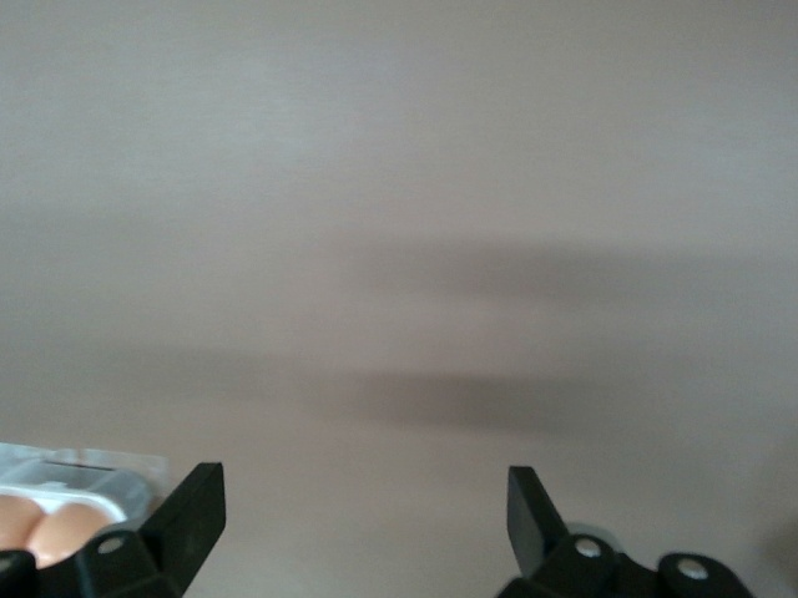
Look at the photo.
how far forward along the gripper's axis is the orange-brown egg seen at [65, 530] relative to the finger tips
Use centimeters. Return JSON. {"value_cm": 10.7}
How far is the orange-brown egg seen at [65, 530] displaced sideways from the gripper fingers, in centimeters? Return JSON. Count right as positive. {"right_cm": -18.4}
